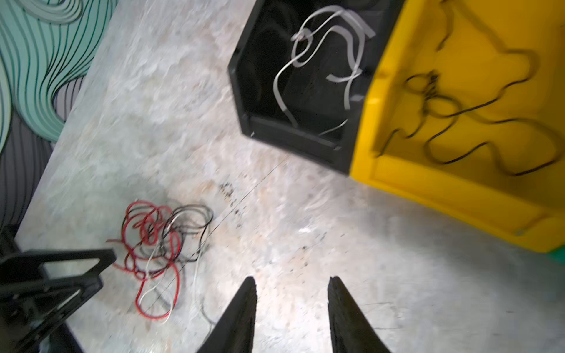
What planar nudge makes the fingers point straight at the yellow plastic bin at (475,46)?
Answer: Right 16 centimetres; up 10 centimetres.
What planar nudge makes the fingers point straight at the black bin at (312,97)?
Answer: Right 3 centimetres; up 6 centimetres.
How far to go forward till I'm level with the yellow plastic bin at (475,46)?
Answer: Roughly 14 centimetres.
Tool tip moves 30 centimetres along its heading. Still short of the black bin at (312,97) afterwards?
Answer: No.
